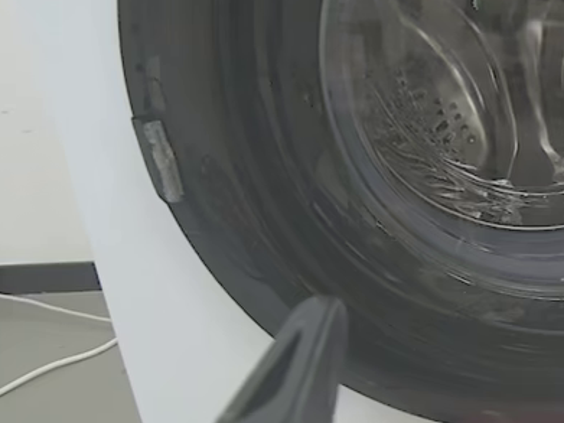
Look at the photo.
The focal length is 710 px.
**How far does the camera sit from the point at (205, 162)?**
0.42 meters.

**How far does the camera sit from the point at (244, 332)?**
0.51 meters.

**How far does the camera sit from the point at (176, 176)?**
0.42 meters.

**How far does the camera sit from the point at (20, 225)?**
1.21 meters.

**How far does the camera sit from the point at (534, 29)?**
0.43 meters.

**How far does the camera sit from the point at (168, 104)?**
0.41 meters.

